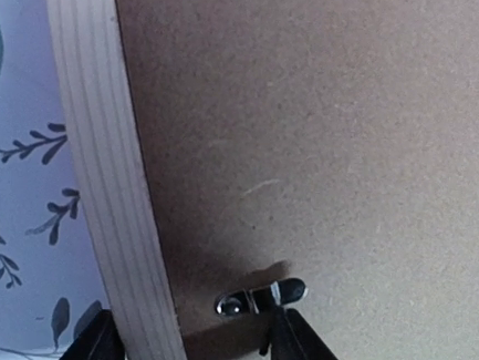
Would you say the small metal clip at [282, 292] is left or right of the gripper?

Right.

How far does the camera sit from the small metal clip at [282, 292]? Measure in centimetres. Roughly is fine.

10 cm.

